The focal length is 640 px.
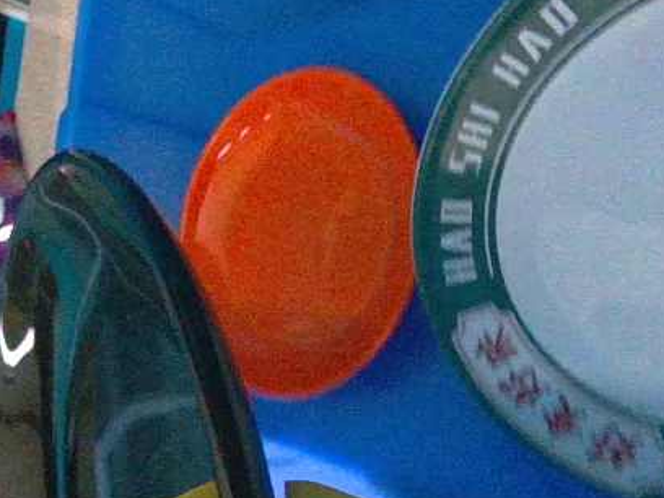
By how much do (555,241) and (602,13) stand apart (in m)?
0.074

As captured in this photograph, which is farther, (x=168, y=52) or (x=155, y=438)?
(x=168, y=52)

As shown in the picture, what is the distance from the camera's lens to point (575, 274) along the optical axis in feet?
0.704

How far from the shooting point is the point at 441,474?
0.248m

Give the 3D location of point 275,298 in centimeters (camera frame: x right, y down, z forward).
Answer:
(-2.8, 2.4, 30.9)

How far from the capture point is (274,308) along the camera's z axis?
0.308 meters

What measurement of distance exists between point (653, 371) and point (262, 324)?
0.563 feet

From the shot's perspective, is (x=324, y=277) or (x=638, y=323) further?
(x=324, y=277)

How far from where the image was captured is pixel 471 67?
237 mm

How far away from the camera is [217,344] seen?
7.3 centimetres

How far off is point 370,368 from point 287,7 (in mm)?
177

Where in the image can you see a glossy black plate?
(119,371)

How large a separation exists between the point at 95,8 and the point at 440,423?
9.71 inches

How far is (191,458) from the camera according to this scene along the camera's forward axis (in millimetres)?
119

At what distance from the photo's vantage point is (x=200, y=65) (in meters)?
0.343

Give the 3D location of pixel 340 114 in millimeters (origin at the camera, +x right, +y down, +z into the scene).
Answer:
(3, -59, 288)

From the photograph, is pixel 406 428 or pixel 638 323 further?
pixel 406 428

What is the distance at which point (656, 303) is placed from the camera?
0.653 feet
